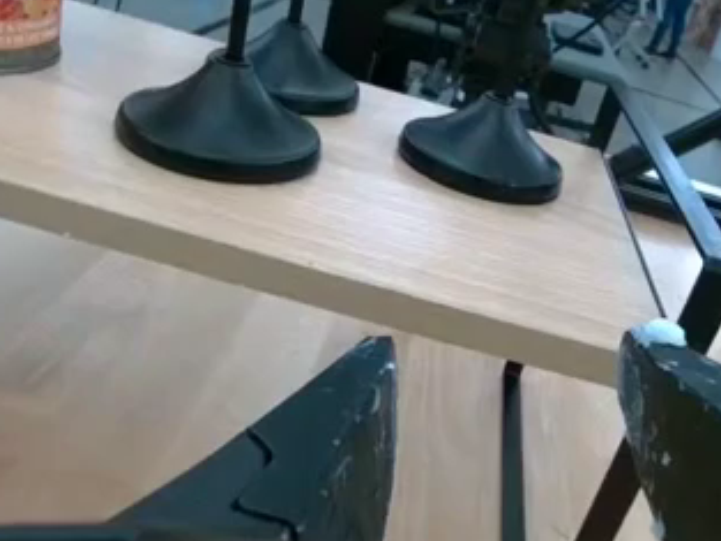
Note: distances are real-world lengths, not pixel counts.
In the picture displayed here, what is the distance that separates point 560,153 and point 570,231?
0.098 metres

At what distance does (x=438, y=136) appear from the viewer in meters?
0.291

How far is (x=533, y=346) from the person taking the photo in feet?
0.669

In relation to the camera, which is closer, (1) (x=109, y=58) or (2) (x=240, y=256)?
(2) (x=240, y=256)

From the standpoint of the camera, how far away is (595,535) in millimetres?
227

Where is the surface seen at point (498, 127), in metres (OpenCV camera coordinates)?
(0.055, -0.056, 0.287)

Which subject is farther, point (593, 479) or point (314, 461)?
point (593, 479)

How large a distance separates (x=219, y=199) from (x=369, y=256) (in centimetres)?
5.0

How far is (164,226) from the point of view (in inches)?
8.28

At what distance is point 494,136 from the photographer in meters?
0.286

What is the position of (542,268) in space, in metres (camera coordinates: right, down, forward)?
(0.059, -0.001, 0.234)

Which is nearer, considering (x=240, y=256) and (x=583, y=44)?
(x=240, y=256)

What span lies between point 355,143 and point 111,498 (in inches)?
6.67

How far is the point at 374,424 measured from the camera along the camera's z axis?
0.283ft

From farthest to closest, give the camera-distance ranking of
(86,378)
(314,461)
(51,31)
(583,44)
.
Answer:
(583,44) → (86,378) → (51,31) → (314,461)

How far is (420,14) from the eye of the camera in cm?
105.6

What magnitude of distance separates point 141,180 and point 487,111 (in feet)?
0.443

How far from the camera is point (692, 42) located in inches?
151.03

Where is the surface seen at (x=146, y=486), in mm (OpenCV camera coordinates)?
(-85, 87, 315)

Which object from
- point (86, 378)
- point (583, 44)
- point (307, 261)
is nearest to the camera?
point (307, 261)

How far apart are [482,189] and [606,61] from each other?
0.902 m

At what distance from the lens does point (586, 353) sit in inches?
7.92

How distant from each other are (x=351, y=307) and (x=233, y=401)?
17.8 cm
